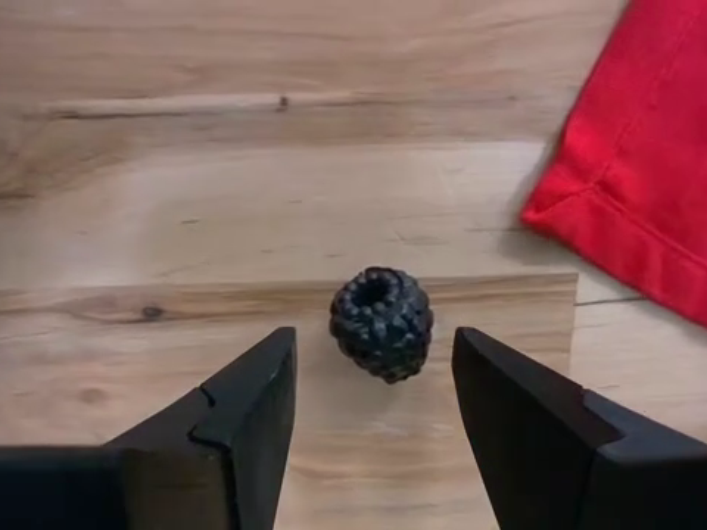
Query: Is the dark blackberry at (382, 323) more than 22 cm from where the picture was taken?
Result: no
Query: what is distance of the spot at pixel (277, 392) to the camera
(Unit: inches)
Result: About 3.2 in.
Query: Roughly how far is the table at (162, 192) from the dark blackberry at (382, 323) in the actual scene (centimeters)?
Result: I'd say 6.0 cm.
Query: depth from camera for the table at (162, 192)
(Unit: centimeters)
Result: The table at (162, 192) sits about 11.2 cm away.
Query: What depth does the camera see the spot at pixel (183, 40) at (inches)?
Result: 4.1 in.
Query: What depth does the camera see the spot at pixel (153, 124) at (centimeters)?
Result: It's roughly 10.8 cm from the lens.
